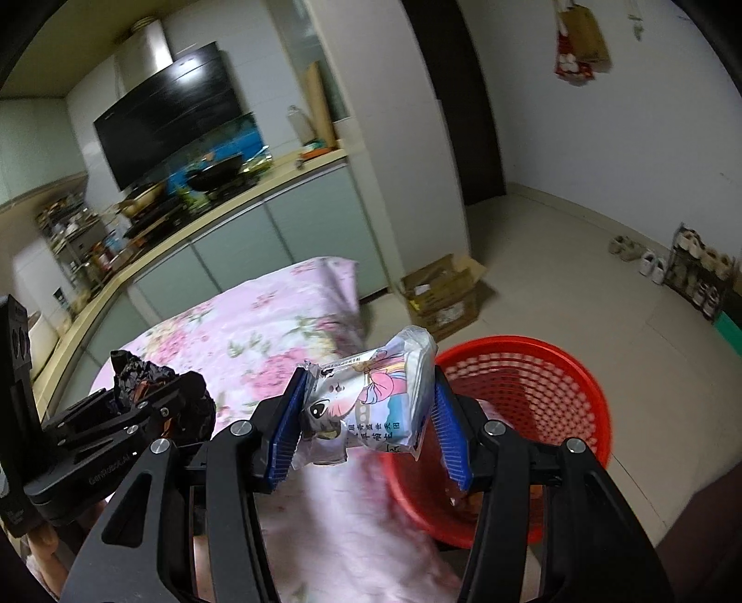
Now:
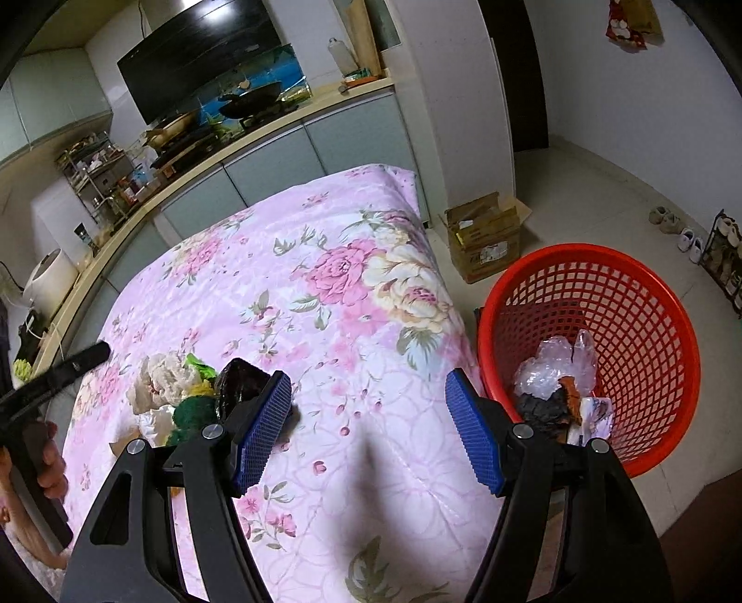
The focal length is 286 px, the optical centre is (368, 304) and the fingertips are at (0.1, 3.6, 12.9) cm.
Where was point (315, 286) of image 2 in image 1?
[259, 392]
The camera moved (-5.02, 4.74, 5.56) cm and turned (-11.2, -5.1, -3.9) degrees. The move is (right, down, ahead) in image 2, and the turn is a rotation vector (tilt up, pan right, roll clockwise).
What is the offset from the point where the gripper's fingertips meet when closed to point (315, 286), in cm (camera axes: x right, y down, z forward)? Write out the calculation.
Match in image 1: (259, 392)
Lens distortion: too large to triangulate
Depth by eye ≈ 25.7 cm
Right of the camera = (x − centre x) × depth / focal length = (315 − 368) × 25.7 / 286 = -4.8 cm
Down from the camera = (y − centre y) × depth / focal length = (286 − 304) × 25.7 / 286 = -1.6 cm
Offset = (right, down, depth) − fingertips = (-4.8, -1.6, 25.7) − (0.1, 3.6, 12.9) = (-4.9, -5.2, 12.8) cm
Would closing now pinch that exact spot? no
